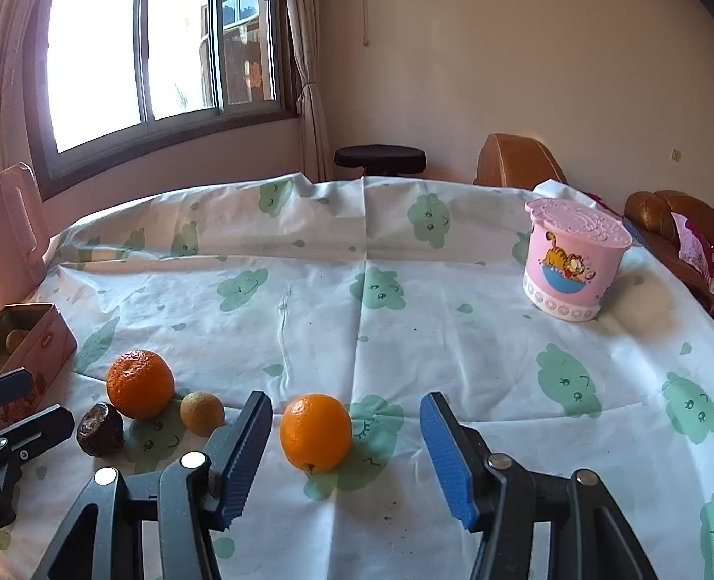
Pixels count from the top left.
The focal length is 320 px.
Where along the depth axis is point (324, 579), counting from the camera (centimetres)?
9.0 centimetres
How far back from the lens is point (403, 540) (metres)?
0.106 metres
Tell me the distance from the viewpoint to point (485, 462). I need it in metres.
0.070 metres
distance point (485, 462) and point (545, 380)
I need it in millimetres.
147 millimetres
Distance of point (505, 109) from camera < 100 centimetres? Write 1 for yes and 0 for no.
0
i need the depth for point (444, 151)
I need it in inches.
83.8 inches
